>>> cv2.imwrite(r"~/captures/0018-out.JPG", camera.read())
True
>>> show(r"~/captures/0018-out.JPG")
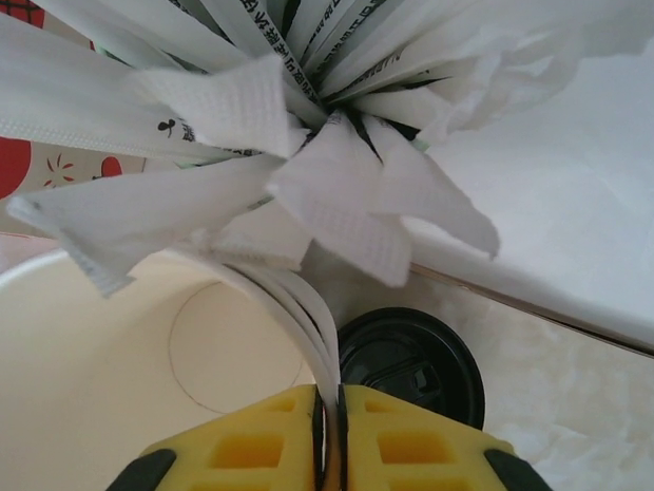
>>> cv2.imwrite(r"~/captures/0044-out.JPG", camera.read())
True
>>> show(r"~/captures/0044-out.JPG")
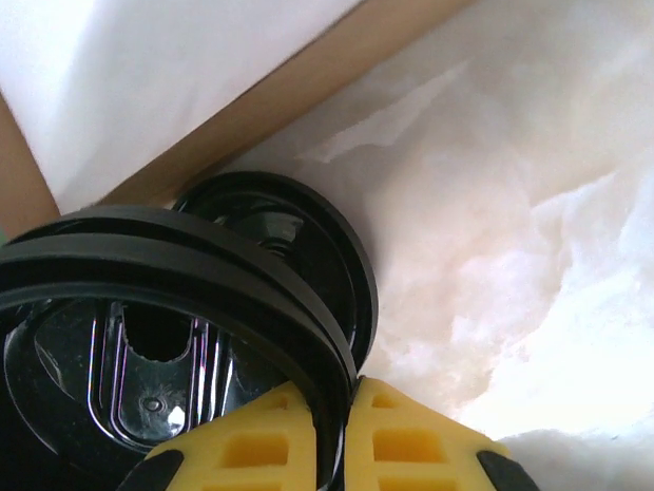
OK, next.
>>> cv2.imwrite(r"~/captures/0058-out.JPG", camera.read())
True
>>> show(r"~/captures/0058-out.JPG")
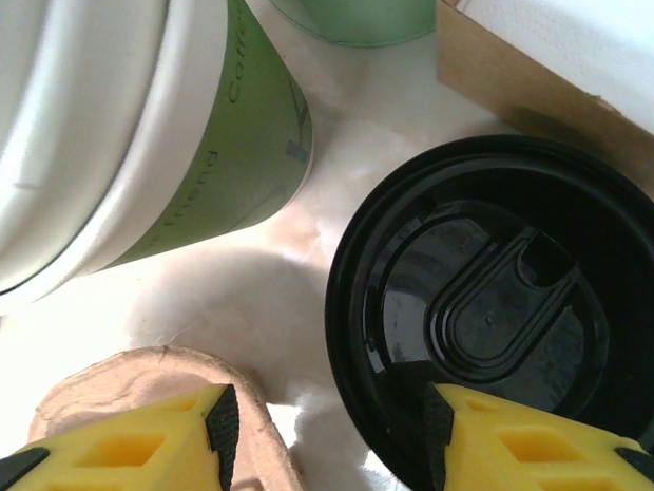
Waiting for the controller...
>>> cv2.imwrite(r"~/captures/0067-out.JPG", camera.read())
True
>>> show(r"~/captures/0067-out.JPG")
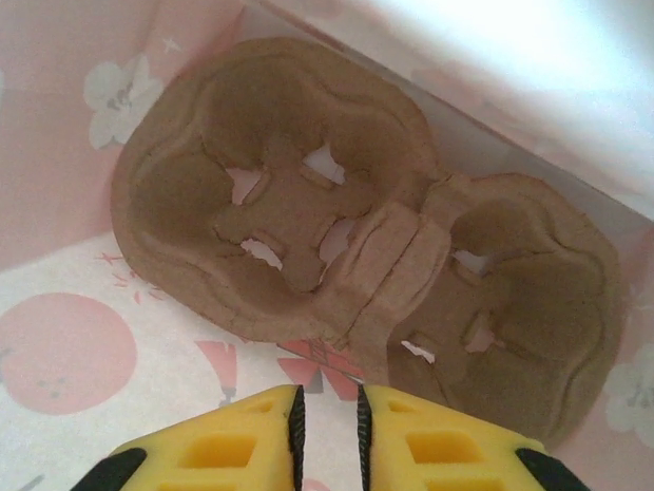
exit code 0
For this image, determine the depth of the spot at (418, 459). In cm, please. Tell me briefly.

Around 7.0 centimeters.

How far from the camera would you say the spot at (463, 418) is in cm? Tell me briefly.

7.2 centimeters from the camera.

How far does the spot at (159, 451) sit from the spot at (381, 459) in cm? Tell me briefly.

Best guess: 3.4 centimeters.

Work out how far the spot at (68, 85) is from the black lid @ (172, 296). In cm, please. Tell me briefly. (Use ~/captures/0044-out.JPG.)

11.2 centimeters or so.

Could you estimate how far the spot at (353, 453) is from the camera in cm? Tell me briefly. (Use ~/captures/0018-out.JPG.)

Depth: 6.2 centimeters.

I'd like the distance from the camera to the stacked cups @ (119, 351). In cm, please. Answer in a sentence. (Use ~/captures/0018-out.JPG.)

It's 13.4 centimeters away.

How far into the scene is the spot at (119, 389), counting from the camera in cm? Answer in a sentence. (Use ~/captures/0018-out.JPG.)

That's 13.5 centimeters.

